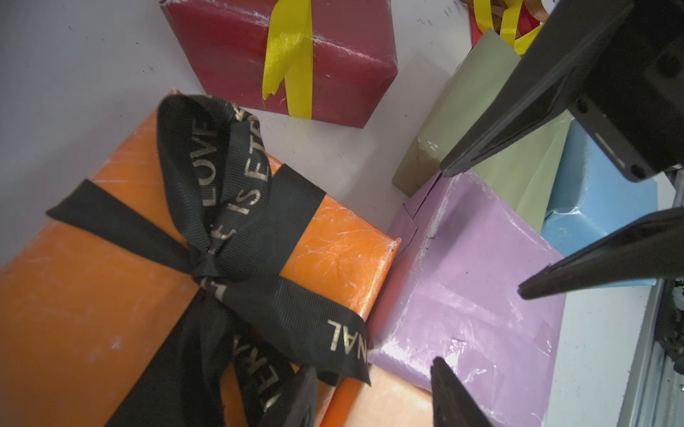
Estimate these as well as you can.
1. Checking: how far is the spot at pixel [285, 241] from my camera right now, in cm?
11.7 cm.
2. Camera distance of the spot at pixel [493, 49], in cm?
23.8 cm.
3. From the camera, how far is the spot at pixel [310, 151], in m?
0.218 m.
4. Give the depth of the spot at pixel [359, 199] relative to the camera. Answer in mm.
226 mm.
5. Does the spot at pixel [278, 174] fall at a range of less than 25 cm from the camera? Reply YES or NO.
YES.
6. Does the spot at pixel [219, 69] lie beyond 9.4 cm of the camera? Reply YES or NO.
YES.
